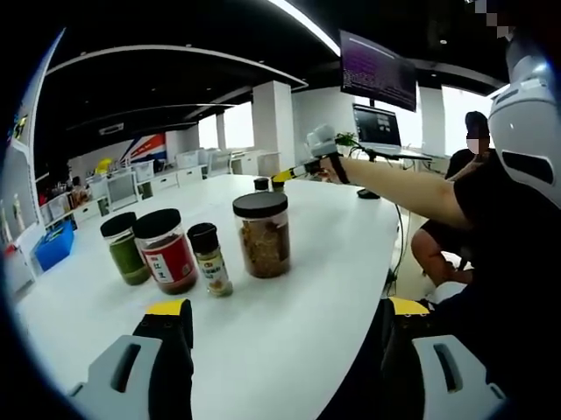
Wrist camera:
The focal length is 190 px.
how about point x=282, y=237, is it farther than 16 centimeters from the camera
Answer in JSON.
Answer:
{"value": true}
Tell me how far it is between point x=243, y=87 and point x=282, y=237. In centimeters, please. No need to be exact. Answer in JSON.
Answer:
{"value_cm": 521}
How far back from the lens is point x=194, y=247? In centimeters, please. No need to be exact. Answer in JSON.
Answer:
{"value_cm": 21}
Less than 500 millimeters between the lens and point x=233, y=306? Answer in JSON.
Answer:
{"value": true}
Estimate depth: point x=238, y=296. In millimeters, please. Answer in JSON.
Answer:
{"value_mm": 252}
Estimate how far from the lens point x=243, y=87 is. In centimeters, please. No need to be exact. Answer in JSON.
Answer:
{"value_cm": 405}
